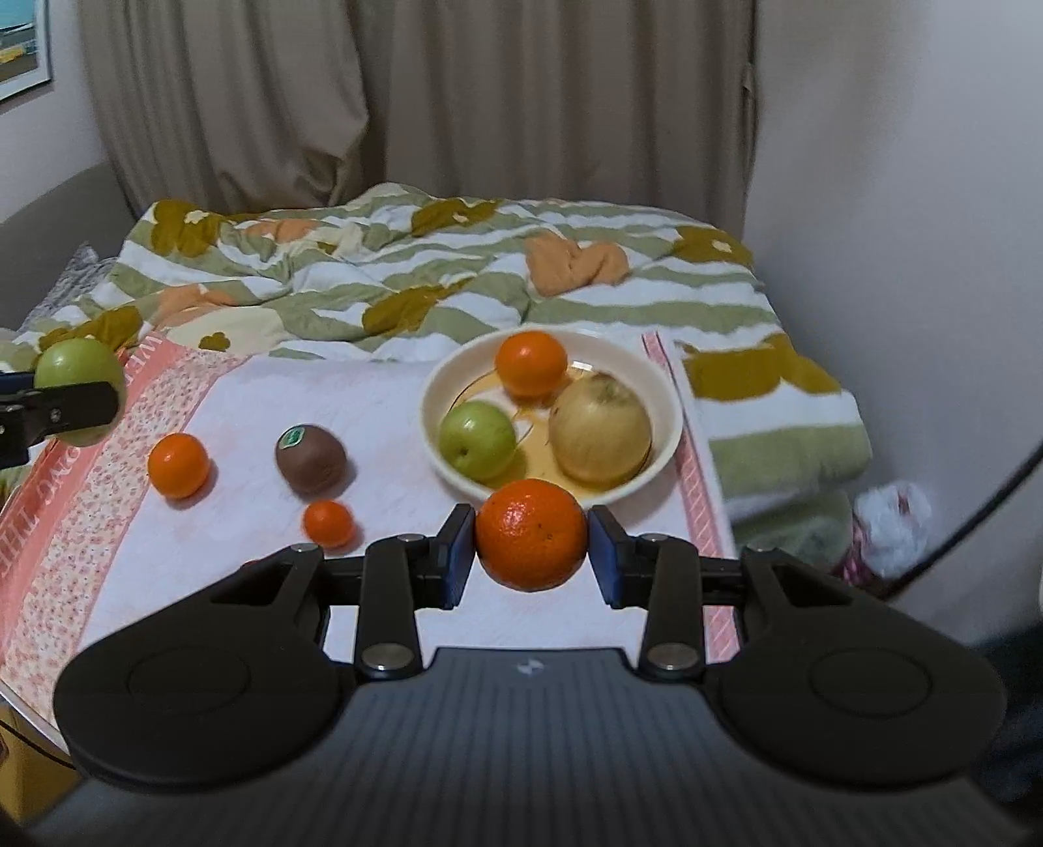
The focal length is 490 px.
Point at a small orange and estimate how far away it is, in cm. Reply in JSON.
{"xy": [530, 530], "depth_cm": 12.9}
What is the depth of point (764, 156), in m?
1.059
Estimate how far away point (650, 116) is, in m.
1.222
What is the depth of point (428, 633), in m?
0.260
